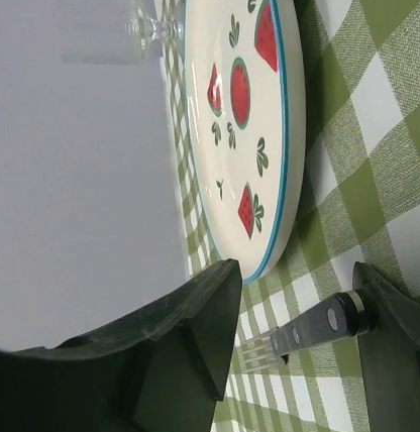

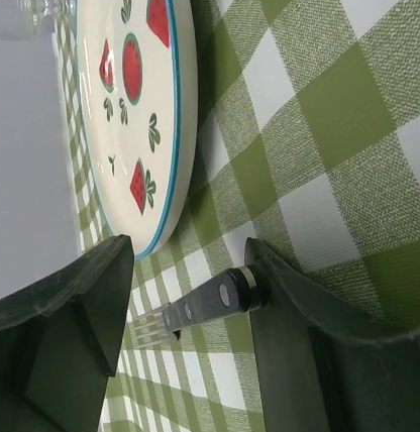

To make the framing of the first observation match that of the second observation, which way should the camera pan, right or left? right
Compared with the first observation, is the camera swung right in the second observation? yes
